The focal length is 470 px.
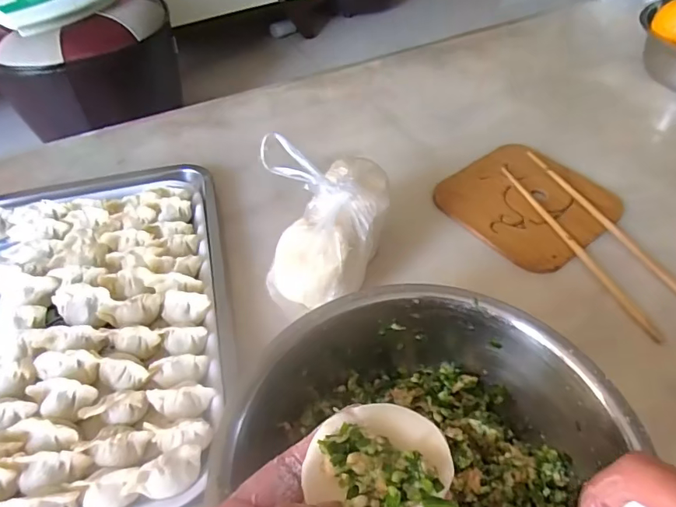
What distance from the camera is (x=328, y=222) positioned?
37.7cm

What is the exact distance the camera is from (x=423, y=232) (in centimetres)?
48.7

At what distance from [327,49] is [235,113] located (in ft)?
3.678

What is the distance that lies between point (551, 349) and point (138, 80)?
3.610 ft

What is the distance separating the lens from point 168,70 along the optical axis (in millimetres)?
1164

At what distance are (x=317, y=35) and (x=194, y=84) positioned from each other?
1.803ft

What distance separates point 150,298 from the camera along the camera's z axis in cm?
40.8

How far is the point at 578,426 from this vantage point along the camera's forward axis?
0.287 m

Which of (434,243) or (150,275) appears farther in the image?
(434,243)

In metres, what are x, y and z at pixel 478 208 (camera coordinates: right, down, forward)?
(0.153, -0.050, 0.513)

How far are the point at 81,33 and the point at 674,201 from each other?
1.072 meters

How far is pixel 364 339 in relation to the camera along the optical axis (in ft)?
1.101

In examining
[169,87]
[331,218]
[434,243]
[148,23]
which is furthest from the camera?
[169,87]

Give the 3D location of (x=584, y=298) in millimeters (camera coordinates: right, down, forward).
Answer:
(230, 42, 439)

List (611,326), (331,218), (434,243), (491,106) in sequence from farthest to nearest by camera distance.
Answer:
(491,106) > (434,243) > (611,326) > (331,218)

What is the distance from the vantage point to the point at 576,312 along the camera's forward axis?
432 mm

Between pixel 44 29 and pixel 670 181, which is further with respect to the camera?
pixel 44 29

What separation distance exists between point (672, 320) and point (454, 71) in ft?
1.557

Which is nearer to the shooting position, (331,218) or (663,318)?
(331,218)

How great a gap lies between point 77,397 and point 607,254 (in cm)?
48.9

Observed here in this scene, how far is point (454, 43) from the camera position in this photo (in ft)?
2.638

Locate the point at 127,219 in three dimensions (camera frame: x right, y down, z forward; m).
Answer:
(-0.214, -0.034, 0.477)

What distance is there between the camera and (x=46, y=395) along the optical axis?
0.356 metres
